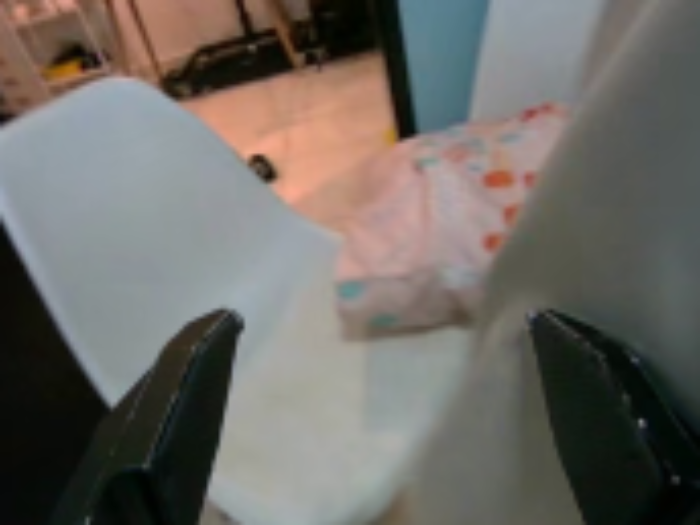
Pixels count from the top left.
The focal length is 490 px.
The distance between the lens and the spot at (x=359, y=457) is 55.6cm.
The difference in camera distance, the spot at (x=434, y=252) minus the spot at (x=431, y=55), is -26.7cm.
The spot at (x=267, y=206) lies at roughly 82.5cm from the camera.
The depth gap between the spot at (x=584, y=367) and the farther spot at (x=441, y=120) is 80.6cm.
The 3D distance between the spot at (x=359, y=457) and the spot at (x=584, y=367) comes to 51.3cm.
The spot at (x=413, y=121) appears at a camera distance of 88.5cm.
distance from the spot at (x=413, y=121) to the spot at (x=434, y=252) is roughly 39.3cm
